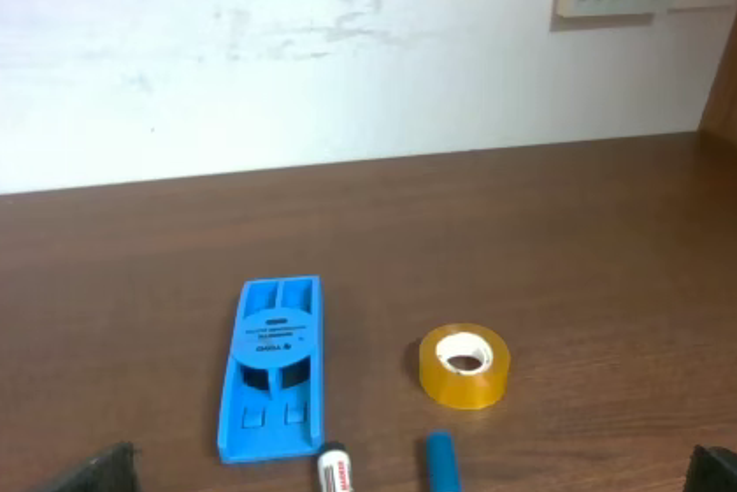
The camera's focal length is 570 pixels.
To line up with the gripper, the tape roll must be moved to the left in this image.
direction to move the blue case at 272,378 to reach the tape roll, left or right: right
